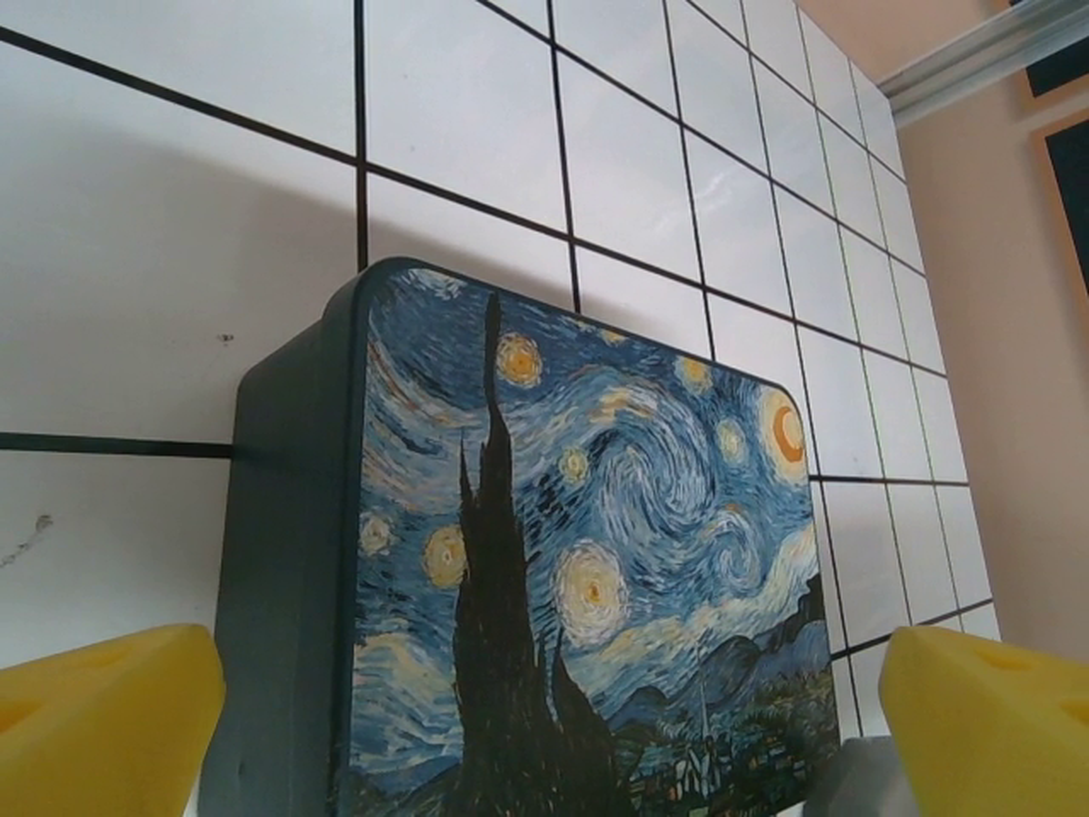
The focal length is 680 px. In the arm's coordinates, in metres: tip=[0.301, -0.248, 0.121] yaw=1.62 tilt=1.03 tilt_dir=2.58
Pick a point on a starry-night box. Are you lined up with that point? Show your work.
Starry-night box: pixel (579, 562)
Where the gripper would land if lowered straight down: (406, 652)
Error right in the picture ≈ 0.043 m
Error up in the picture ≈ 0.019 m
Picture right, in the arm's axes = (cos(yaw), sin(yaw)) = (cos(1.62), sin(1.62)) = (-0.049, 0.999)
Picture up, in the arm's axes = (-sin(yaw), cos(yaw)) = (-0.999, -0.049)
Move = error right × picture right + error up × picture up = 0.043 × (-0.049, 0.999) + 0.019 × (-0.999, -0.049) = (-0.021, 0.042) m
Goal = tip + move = (0.301, -0.248) + (-0.021, 0.042) = (0.280, -0.206) m
Distance to move = √((-0.021)² + 0.042²) = 0.047 m
Lined up (within 0.02 m)? 0.047 ≥ 0.02, so no
